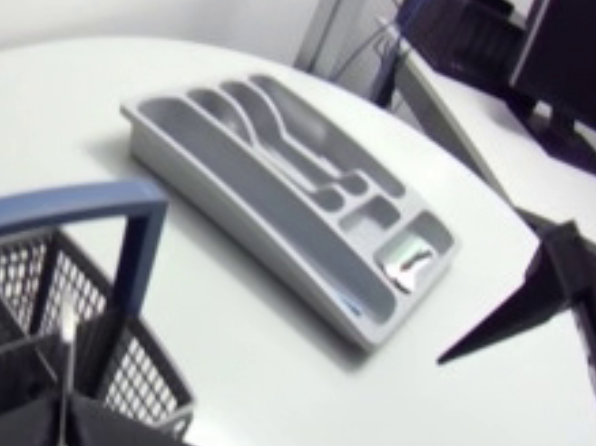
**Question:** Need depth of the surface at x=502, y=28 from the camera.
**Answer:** 139.5 cm

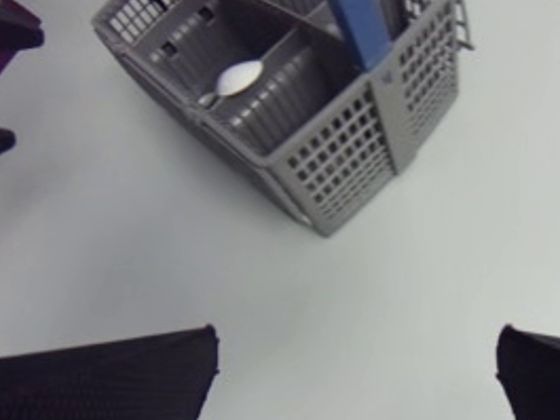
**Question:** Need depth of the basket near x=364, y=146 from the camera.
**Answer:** 26.1 cm

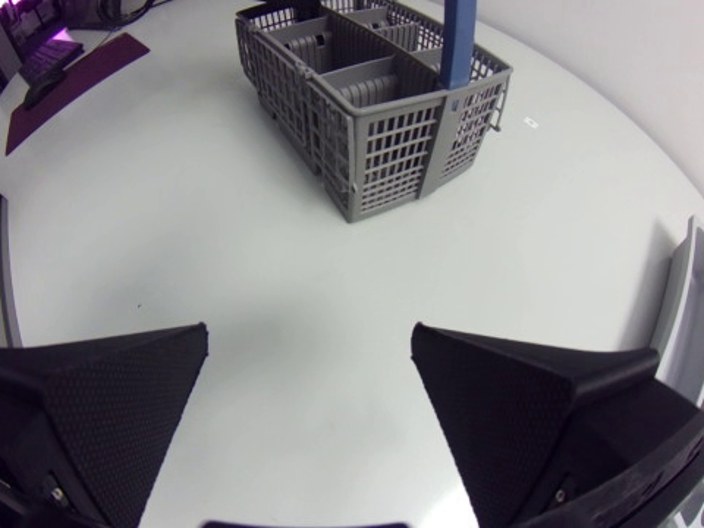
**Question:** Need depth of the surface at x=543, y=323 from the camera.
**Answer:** 23.7 cm

